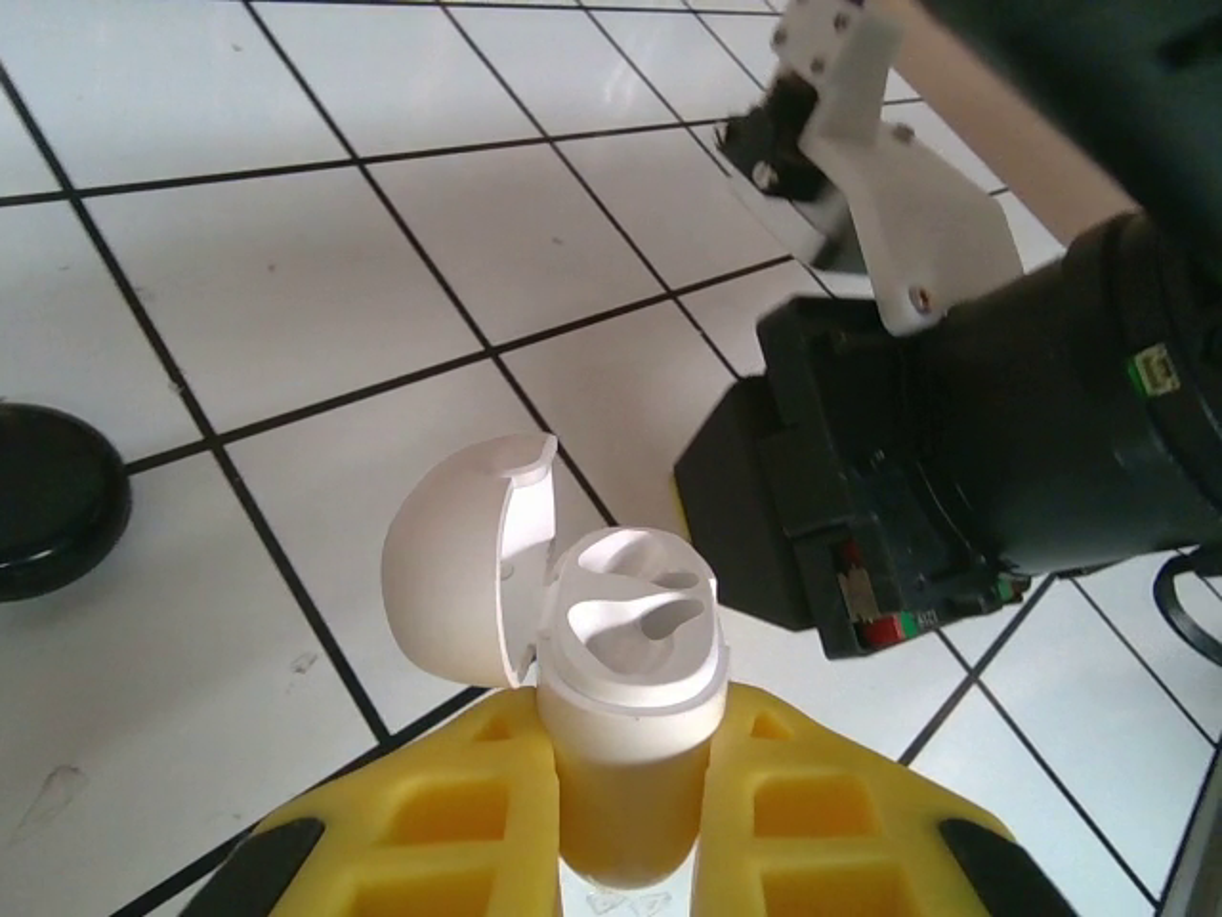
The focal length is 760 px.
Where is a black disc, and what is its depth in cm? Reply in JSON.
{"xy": [65, 491], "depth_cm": 17.6}
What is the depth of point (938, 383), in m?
0.143
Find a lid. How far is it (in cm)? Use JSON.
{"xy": [468, 539], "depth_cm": 7.3}
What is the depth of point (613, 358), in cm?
30.1
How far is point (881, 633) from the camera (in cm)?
13.9
